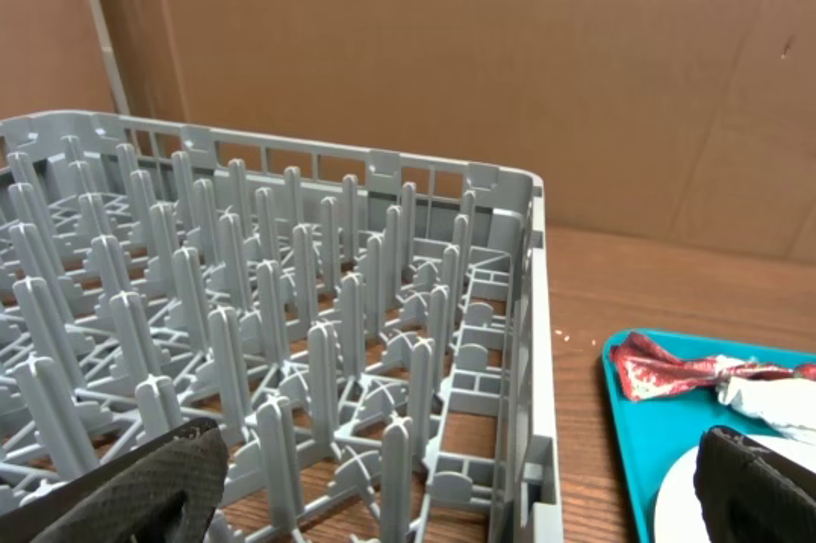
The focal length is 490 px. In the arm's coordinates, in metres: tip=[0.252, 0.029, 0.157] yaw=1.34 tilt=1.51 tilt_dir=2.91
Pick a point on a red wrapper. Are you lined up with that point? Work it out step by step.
Red wrapper: at (659, 375)
Going straight down, the gripper lands: below the picture
Gap right in the picture ≈ 0.161 m
Gap up in the picture ≈ 0.208 m
Picture right, in the arm's axes = (cos(yaw), sin(yaw)) = (cos(1.34), sin(1.34)) = (0.229, 0.973)
Picture up, in the arm's axes = (-sin(yaw), cos(yaw)) = (-0.973, 0.229)
Move = gap right × picture right + gap up × picture up = 0.161 × (0.229, 0.973) + 0.208 × (-0.973, 0.229) = (-0.166, 0.204) m
Goal = tip + move = (0.252, 0.029) + (-0.166, 0.204) = (0.086, 0.233) m
Distance to move = √((-0.166)² + 0.204²) = 0.263 m
Lined up (within 0.02 m)? 0.263 ≥ 0.02, so no
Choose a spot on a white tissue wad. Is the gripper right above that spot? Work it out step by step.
White tissue wad: at (810, 409)
Going straight down, the gripper lands: below the picture
Gap right in the picture ≈ 0.243 m
Gap up in the picture ≈ 0.167 m
Picture right, in the arm's axes = (cos(yaw), sin(yaw)) = (cos(1.34), sin(1.34)) = (0.229, 0.973)
Picture up, in the arm's axes = (-sin(yaw), cos(yaw)) = (-0.973, 0.229)
Move = gap right × picture right + gap up × picture up = 0.243 × (0.229, 0.973) + 0.167 × (-0.973, 0.229) = (-0.107, 0.275) m
Goal = tip + move = (0.252, 0.029) + (-0.107, 0.275) = (0.145, 0.304) m
Distance to move = √((-0.107)² + 0.275²) = 0.295 m
Lined up (within 0.02 m)? 0.295 ≥ 0.02, so no
